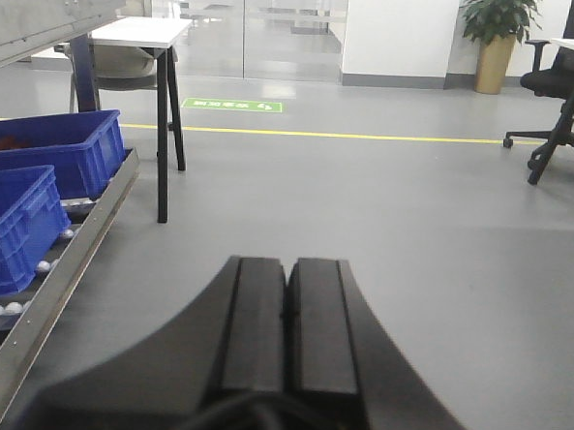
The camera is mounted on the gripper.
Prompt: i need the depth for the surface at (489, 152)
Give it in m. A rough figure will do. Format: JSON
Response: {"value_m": 3.0}

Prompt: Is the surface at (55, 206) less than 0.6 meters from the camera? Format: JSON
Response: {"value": false}

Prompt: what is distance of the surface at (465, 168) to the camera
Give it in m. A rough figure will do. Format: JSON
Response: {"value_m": 2.7}

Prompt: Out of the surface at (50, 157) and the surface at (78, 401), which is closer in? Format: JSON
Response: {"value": "surface at (78, 401)"}

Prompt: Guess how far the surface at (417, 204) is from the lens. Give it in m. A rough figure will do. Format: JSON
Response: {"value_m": 2.3}

